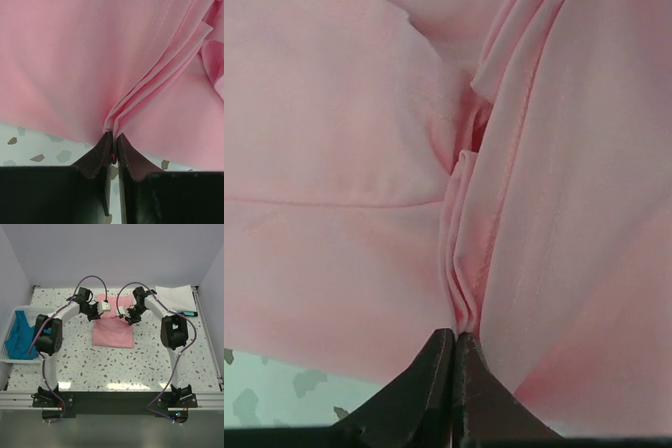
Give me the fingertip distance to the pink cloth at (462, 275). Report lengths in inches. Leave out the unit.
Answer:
1.2
